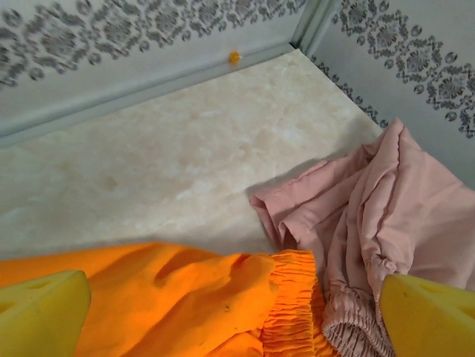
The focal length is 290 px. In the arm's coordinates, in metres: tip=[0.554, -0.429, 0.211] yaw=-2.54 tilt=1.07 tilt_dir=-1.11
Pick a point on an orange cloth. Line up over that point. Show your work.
Orange cloth: at (167, 299)
Spot straight below the gripper: (187, 334)
Error right in the picture ≈ -0.014 m
Error up in the picture ≈ 0.024 m
Picture right, in the arm's axes = (cos(yaw), sin(yaw)) = (cos(-2.54), sin(-2.54)) = (-0.824, -0.566)
Picture up, in the arm's axes = (-sin(yaw), cos(yaw)) = (0.566, -0.824)
Move = error right × picture right + error up × picture up = -0.014 × (-0.824, -0.566) + 0.024 × (0.566, -0.824) = (0.025, -0.012) m
Target = tip + move = (0.554, -0.429) + (0.025, -0.012) = (0.579, -0.441) m
Length of the move = √(0.025² + (-0.012)²) = 0.028 m
Lined up to begin with (within 0.02 m)? 0.028 ≥ 0.02, so no
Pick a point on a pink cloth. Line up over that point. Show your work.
Pink cloth: at (380, 211)
Spot straight below the gripper: (187, 334)
Error right in the picture ≈ 0.171 m
Error up in the picture ≈ 0.107 m
Picture right, in the arm's axes = (cos(yaw), sin(yaw)) = (cos(-2.54), sin(-2.54)) = (-0.824, -0.566)
Picture up, in the arm's axes = (-sin(yaw), cos(yaw)) = (0.566, -0.824)
Move = error right × picture right + error up × picture up = 0.171 × (-0.824, -0.566) + 0.107 × (0.566, -0.824) = (-0.080, -0.185) m
Target = tip + move = (0.554, -0.429) + (-0.080, -0.185) = (0.474, -0.614) m
Length of the move = √((-0.080)² + (-0.185)²) = 0.202 m
Lined up to begin with (within 0.02 m)? 0.202 ≥ 0.02, so no
